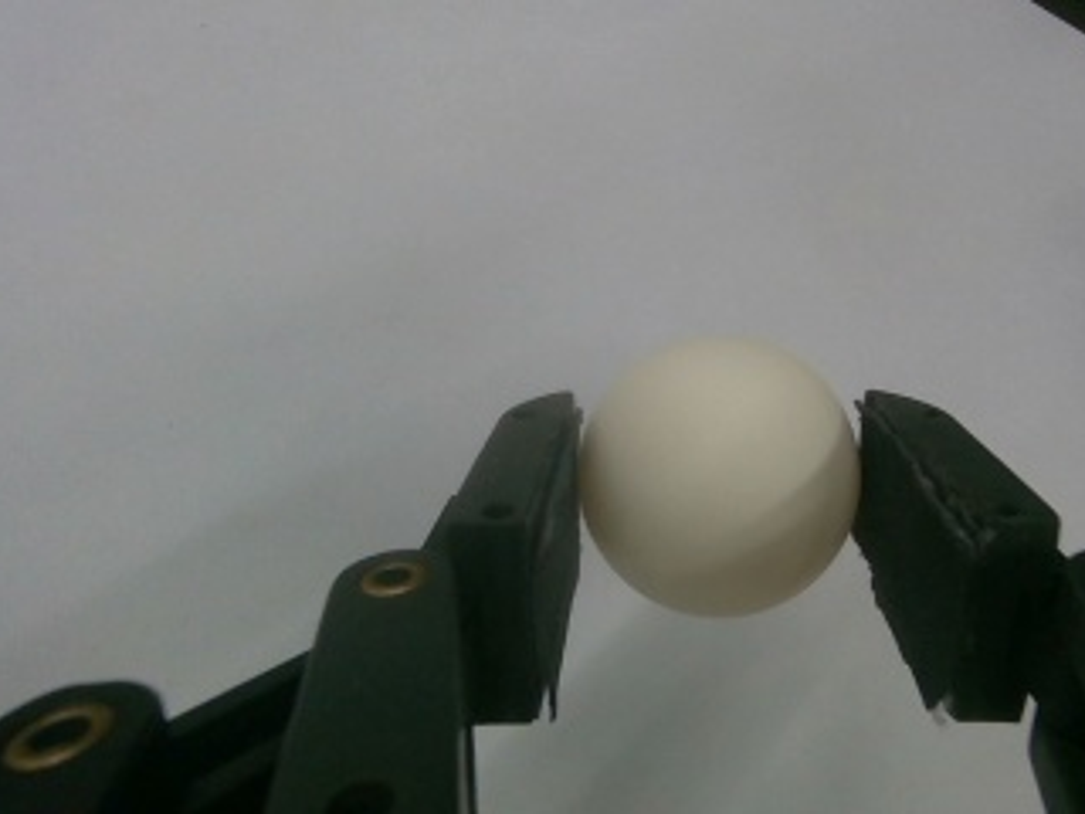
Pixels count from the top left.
> what depth is the white ball at pixel x=720, y=449 at
Options: 47 millimetres | 77 millimetres | 127 millimetres
77 millimetres
> How much is the width of the white ball at pixel x=720, y=449?
Options: 35 millimetres | 23 millimetres | 15 millimetres
35 millimetres
